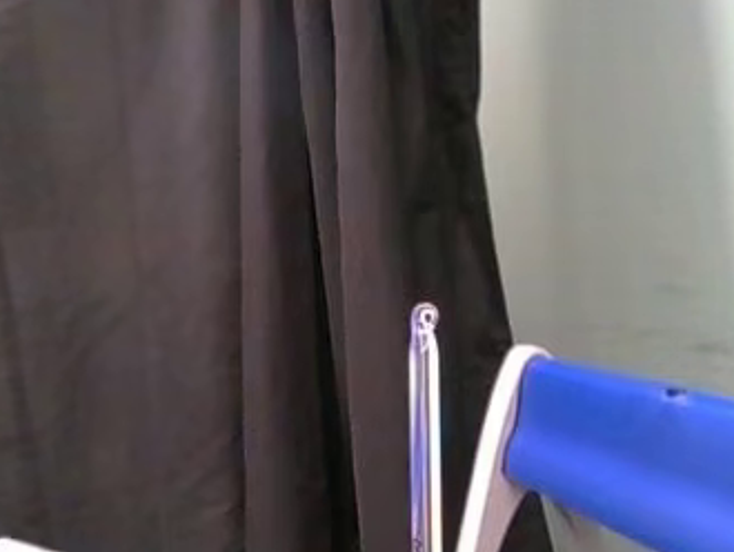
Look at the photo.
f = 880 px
Q1. Report the depth value at point [356, 510]. (Unit: cm) Just the number.
A1. 100.2

Q2. How far is point [183, 72] from me, looking through this camera (cm)? Just the number.
A2. 113.7

Q3. Which of the two, point [657, 23] or point [58, 168], is further from the camera?
A3. point [58, 168]

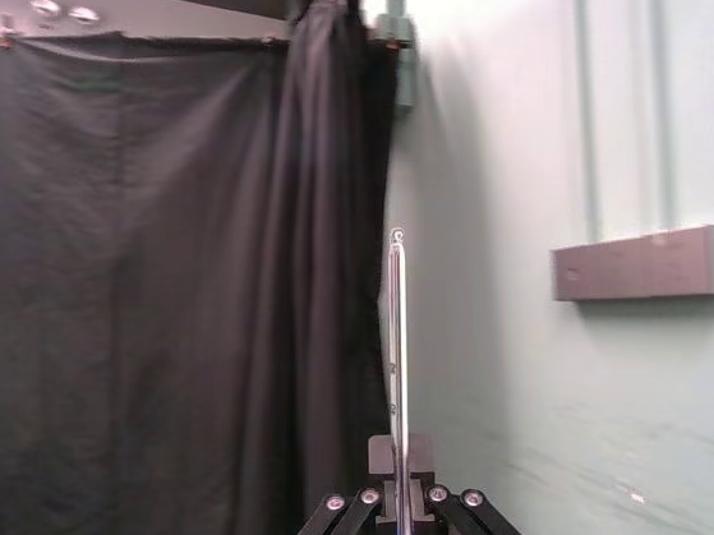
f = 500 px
Q4. Report the depth value at point [520, 498]. (Unit: cm) Just the number.
A4. 94.5

Q5. How far is point [167, 275] from me, looking through this camera (cm)? Just the number.
A5. 125.2

Q6. Which of the two, point [141, 95] or point [713, 130], is further from the camera?
A6. point [141, 95]

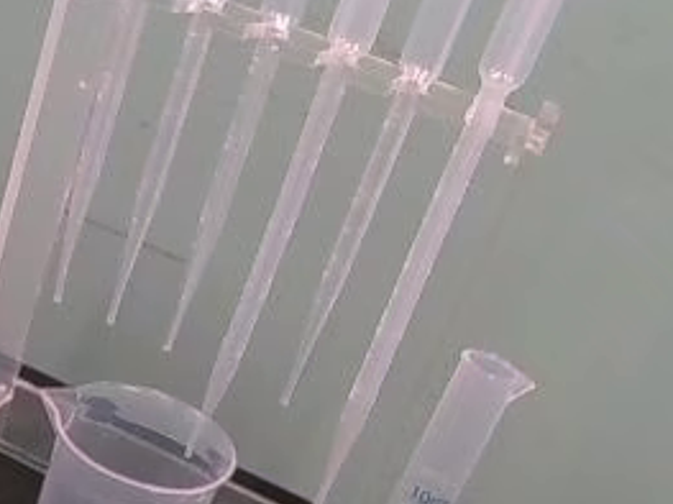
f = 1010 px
Q7. Report the depth value at point [602, 405]. (Unit: cm) Just the number.
A7. 64.8

Q8. How far is point [157, 431] from me, looking through this camera (cm)? Just the number.
A8. 31.1

